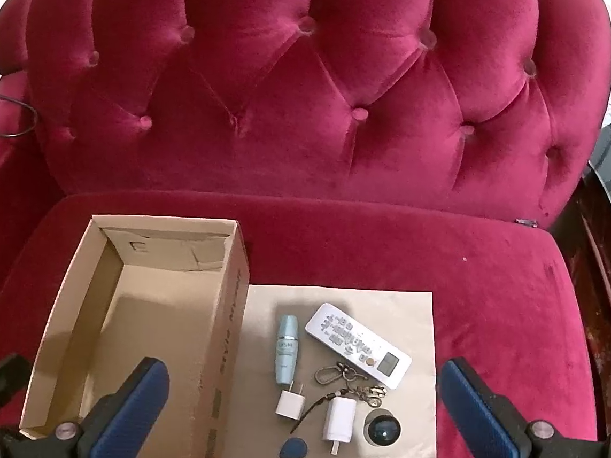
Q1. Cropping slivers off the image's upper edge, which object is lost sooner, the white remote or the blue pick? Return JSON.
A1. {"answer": "the white remote"}

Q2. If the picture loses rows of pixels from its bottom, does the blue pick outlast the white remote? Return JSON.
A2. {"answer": "no"}

